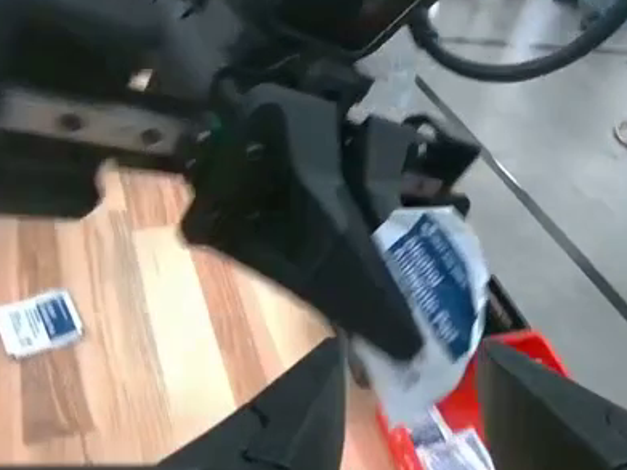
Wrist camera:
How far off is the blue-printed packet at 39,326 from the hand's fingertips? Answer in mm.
364 mm
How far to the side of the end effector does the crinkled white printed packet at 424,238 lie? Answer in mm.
Right 6 mm
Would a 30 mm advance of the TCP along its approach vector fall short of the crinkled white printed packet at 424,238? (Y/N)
Y
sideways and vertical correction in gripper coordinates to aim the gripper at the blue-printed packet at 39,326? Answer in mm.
Left 247 mm and down 115 mm
